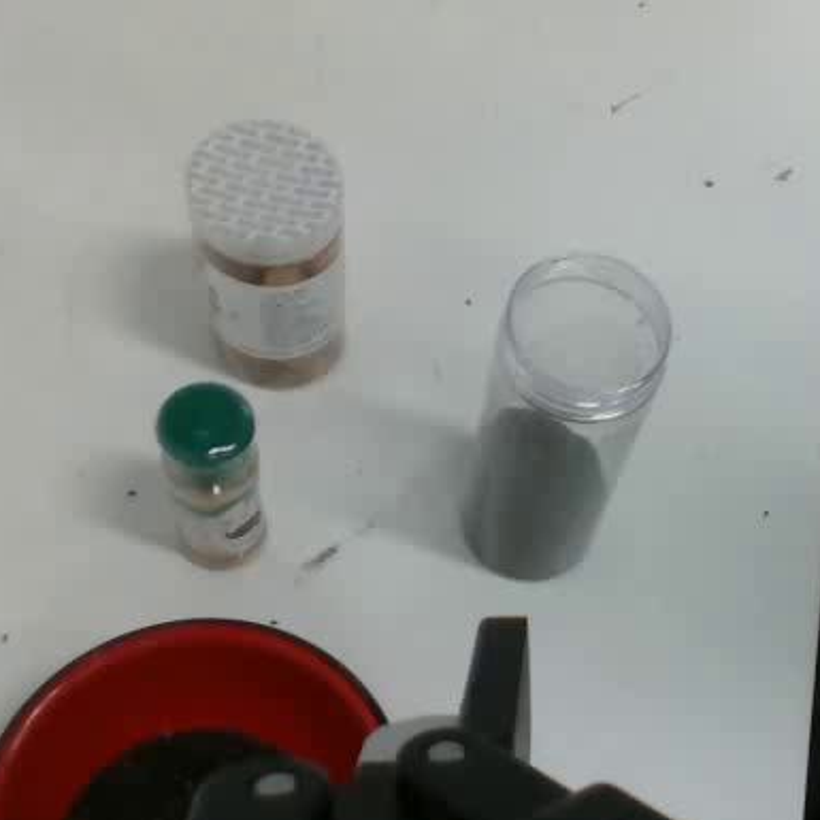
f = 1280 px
From one end to the other, the jar located at (x=267, y=192) is roughly 0.126 m.
To fit around the green cap located at (x=205, y=424), the fingers should spread 0.036 m.
Measured across, the jar located at (x=267, y=192) comes to 0.059 m.
The distance between the lens and the green cap located at (x=205, y=424) is 0.506 m.
